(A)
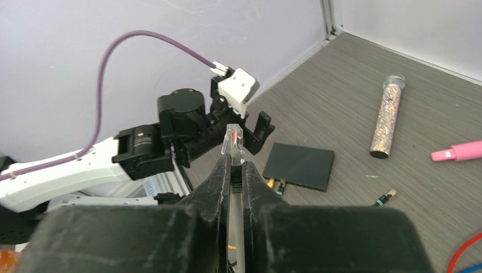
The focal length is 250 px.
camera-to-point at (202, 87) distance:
77 cm
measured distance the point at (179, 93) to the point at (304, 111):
45 cm
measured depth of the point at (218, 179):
11 cm
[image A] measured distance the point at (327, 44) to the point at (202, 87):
45 cm
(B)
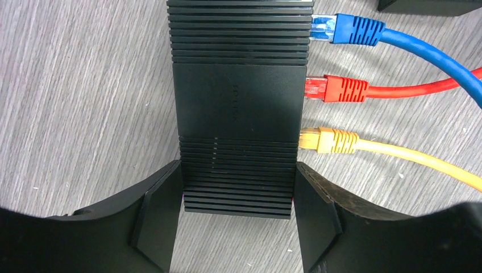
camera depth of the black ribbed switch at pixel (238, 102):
12 cm
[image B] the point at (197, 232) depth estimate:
18 cm
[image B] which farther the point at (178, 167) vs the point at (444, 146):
the point at (444, 146)
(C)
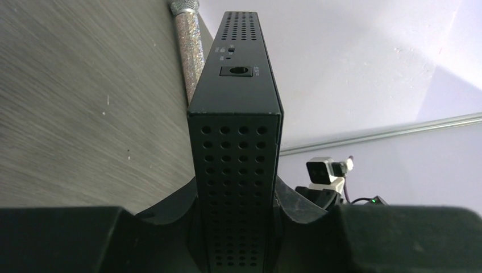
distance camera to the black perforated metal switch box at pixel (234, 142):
7 cm
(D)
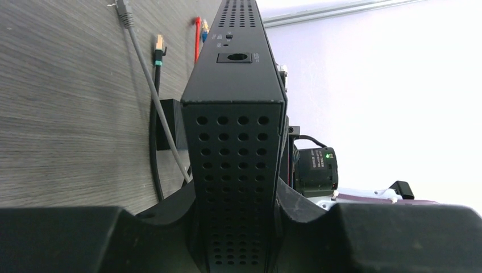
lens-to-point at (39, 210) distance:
3 cm
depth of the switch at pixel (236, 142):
7 cm
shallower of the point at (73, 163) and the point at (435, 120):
the point at (73, 163)
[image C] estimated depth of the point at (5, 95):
18 cm
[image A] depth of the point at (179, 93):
36 cm
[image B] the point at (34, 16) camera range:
16 cm
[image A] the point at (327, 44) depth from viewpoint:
83 cm
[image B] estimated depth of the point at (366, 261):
6 cm
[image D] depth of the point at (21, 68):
17 cm
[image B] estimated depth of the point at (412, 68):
16 cm
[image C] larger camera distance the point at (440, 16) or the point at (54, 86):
the point at (440, 16)
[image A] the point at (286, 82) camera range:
81 cm
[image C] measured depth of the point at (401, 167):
94 cm
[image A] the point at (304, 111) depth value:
72 cm
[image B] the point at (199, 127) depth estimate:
13 cm
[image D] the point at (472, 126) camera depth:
79 cm
